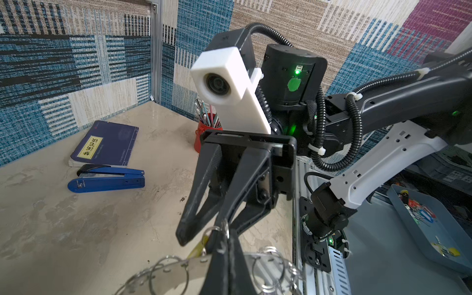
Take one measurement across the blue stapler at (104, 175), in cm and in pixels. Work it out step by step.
Actual span ~ 6.1 cm
Opposite edges: (104, 165), (106, 190)
Span in the image = sqrt((106 - 104)**2 + (190 - 165)**2) = 25 px
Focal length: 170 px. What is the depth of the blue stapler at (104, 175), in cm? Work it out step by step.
Depth = focal length * actual span / span in the image = 170 * 6.1 / 25 = 41.5 cm
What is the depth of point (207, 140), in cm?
17.0
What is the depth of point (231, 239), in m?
0.09
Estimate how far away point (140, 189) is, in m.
0.43
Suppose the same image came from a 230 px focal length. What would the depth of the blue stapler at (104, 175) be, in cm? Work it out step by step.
Depth = focal length * actual span / span in the image = 230 * 6.1 / 25 = 56.1 cm
